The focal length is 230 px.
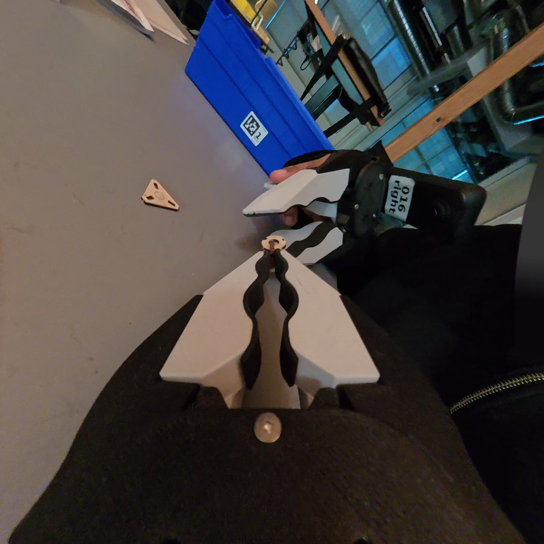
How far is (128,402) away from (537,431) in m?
0.24

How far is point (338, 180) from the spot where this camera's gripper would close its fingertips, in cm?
9.2

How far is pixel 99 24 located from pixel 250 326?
372 millimetres

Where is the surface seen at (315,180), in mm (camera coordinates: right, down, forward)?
(33, -70, 174)

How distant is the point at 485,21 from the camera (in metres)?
2.83

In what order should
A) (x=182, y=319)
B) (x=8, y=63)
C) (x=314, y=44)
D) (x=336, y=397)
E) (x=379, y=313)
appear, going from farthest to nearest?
(x=314, y=44) > (x=379, y=313) > (x=8, y=63) > (x=182, y=319) > (x=336, y=397)

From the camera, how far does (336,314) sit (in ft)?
0.28

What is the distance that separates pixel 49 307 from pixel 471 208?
0.26m

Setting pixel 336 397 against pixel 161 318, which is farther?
pixel 161 318

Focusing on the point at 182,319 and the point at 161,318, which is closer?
the point at 182,319

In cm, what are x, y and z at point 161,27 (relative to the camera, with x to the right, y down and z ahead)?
(-18.3, -40.5, 37.9)

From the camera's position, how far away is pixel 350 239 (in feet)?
0.79

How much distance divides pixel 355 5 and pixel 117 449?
290.23 inches

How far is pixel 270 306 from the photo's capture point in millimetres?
222

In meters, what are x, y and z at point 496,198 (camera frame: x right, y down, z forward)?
(2.779, -0.911, 2.828)

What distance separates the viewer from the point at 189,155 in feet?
0.82

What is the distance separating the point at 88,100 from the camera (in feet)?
0.58

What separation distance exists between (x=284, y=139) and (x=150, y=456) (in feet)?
1.35

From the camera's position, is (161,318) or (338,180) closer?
(161,318)

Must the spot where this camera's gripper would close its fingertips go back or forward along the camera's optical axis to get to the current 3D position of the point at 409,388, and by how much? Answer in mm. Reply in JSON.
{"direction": "back", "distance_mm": 91}

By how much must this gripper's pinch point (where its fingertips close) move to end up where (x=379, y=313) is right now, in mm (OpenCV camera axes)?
(132, 65, 127)

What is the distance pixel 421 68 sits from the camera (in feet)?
14.76

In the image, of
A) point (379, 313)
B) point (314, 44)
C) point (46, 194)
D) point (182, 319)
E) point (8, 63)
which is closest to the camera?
point (182, 319)

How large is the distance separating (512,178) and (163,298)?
14.075ft

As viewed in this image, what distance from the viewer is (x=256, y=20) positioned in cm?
315.8

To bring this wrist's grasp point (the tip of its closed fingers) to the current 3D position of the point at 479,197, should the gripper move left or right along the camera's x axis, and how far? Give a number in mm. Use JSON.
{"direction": "right", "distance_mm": 154}

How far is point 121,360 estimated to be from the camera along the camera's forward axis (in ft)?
0.36
